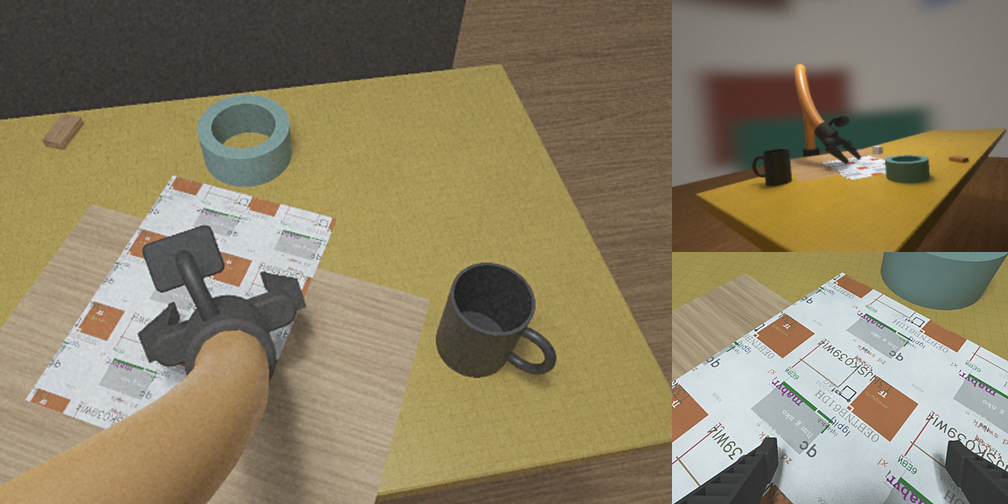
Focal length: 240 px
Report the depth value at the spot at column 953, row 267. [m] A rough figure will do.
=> 0.19 meters.
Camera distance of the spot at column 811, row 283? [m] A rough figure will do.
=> 0.24 meters.
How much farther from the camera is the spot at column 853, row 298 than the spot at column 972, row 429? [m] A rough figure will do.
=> 0.07 meters.
